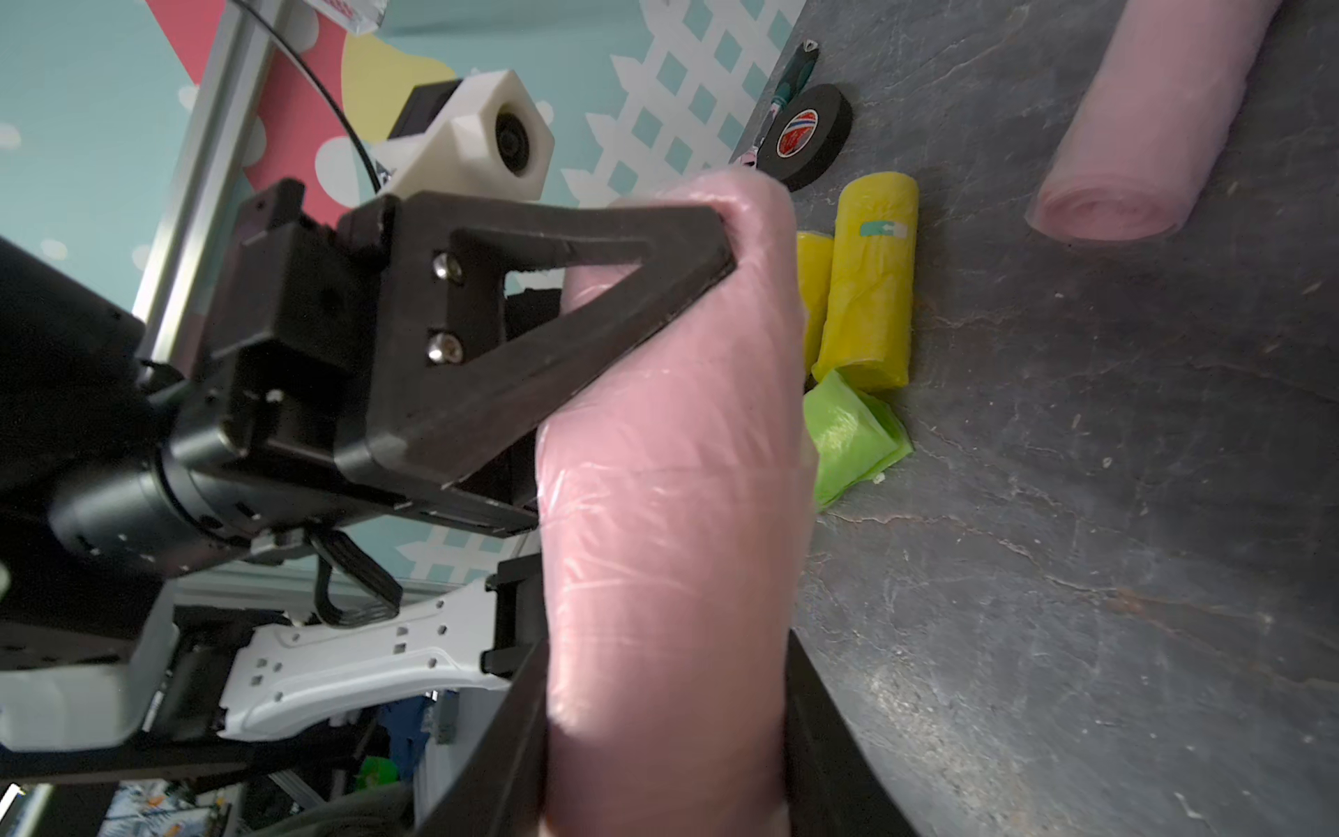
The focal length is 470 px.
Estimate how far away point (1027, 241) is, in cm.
27.1
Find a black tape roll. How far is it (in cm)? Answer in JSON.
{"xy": [811, 129], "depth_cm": 41.6}
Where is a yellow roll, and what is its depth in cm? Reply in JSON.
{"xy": [867, 333], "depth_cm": 28.6}
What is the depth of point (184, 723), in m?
0.290
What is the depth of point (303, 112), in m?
0.403
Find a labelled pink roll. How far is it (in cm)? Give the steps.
Pixel: (676, 455)
Edges: (540, 501), (812, 501)
Size in the image = 812 - 540 = 272 px
Real size ~ 5.5 cm
Depth = focal length * real size / size in the image = 470 * 5.5 / 272 = 9.5 cm
